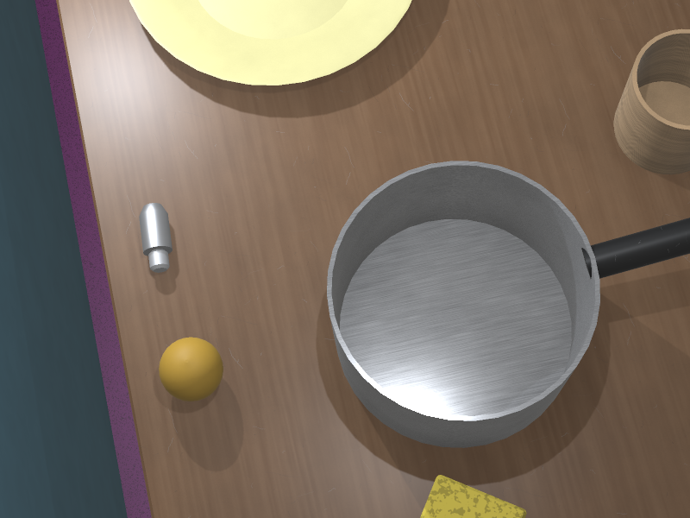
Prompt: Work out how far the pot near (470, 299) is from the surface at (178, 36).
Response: 0.287 m

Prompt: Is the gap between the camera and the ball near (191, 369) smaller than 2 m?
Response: yep

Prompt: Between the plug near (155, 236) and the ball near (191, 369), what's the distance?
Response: 0.107 m

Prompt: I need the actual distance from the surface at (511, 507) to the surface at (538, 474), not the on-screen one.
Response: 0.043 m

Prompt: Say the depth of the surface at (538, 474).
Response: 0.910 m

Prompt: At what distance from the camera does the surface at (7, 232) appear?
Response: 1.409 m

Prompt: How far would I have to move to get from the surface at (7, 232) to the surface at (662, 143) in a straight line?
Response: 0.738 m

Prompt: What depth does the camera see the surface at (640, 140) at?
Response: 0.948 m

